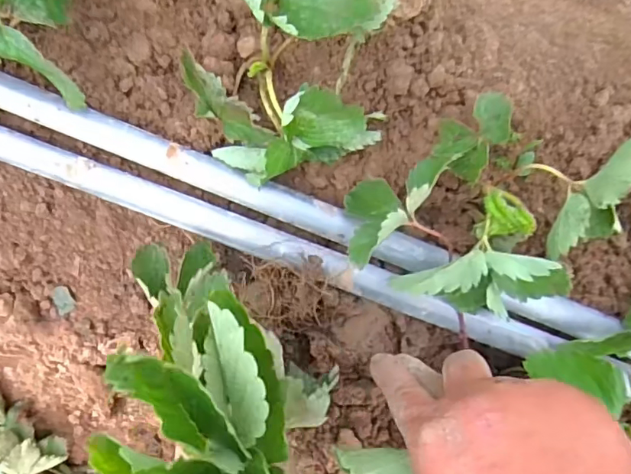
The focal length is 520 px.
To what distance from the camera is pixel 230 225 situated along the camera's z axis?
32.8cm

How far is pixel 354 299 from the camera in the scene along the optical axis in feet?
1.13

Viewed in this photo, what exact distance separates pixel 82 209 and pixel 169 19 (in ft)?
0.47

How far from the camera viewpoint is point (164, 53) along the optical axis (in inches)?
13.47

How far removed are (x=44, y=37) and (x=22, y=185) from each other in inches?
3.99

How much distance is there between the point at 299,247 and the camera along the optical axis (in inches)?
13.02

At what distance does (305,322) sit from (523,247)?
0.517 feet

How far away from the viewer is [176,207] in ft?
1.06

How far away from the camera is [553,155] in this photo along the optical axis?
14.60 inches

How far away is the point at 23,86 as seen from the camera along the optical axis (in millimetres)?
316

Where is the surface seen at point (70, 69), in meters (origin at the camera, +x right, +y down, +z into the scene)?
(-0.166, -0.114, 0.335)

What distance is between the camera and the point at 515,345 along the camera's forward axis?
350mm

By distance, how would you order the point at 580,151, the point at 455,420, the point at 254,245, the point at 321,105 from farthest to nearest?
1. the point at 580,151
2. the point at 254,245
3. the point at 321,105
4. the point at 455,420

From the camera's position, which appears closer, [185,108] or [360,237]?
[360,237]

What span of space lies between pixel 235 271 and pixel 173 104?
12.3 centimetres

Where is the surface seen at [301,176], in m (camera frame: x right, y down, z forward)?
(-0.011, -0.041, 0.353)

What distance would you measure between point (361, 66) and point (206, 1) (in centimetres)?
11.2

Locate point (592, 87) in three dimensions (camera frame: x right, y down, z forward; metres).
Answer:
(0.189, -0.103, 0.383)

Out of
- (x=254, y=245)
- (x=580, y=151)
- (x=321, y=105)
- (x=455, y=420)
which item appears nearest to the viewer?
(x=455, y=420)

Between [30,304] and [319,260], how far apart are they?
213mm

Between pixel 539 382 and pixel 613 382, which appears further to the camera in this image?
pixel 613 382

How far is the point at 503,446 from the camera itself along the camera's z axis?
0.714 ft

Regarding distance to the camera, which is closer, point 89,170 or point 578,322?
point 89,170
